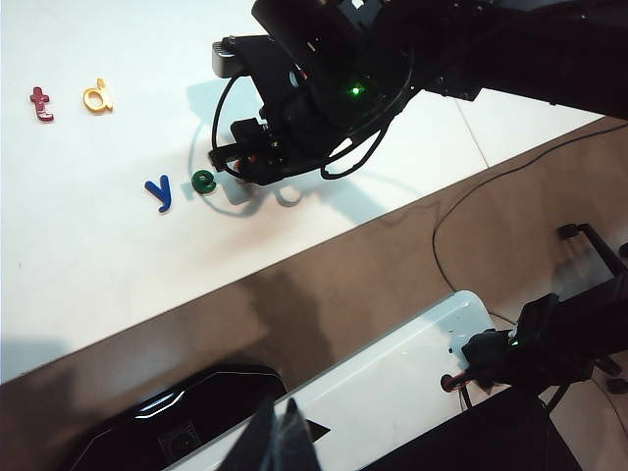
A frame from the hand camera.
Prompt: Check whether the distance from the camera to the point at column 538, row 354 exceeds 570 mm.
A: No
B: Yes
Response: A

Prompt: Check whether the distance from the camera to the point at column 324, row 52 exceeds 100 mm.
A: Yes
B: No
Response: A

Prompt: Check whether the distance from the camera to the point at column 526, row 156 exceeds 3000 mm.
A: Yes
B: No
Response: B

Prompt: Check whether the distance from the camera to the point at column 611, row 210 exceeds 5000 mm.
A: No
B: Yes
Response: A

